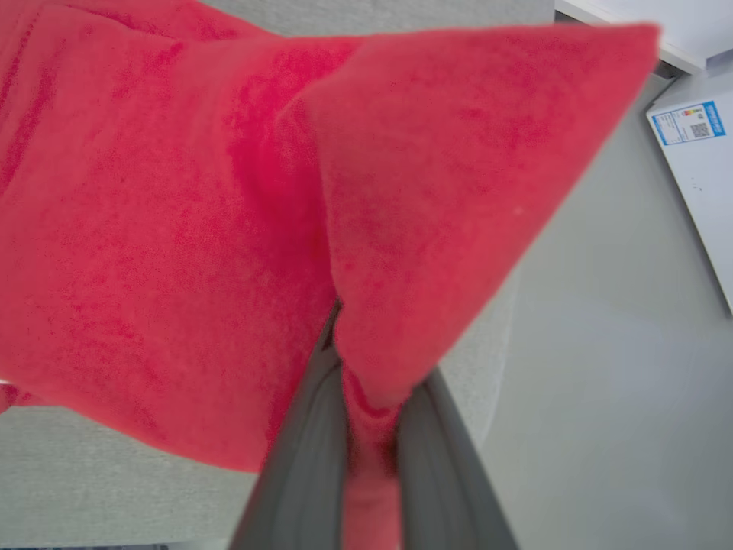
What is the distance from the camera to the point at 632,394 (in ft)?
2.702

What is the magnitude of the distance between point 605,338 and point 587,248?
19.9 centimetres

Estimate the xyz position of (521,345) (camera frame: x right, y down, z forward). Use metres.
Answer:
(0.294, 0.134, 0.717)

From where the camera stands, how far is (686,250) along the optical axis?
81.9 cm

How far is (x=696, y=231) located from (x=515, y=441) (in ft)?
2.048

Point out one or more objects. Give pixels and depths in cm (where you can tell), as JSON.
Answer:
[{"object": "garment", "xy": [145, 230]}, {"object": "light floor", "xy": [603, 383], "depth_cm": 79.0}]

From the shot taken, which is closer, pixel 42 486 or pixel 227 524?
pixel 42 486

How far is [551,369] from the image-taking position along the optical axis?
29.22 inches

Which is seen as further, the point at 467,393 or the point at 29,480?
the point at 467,393

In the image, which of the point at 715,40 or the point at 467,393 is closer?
the point at 467,393

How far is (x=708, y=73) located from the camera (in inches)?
25.22

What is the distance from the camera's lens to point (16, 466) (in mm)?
162

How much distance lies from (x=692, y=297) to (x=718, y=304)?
0.323 feet

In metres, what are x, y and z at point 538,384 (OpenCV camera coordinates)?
(0.337, 0.215, 0.737)

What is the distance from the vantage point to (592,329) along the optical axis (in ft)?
2.506

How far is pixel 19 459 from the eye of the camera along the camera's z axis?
162mm

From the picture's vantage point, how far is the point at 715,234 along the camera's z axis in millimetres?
751

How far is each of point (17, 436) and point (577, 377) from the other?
33.65 inches
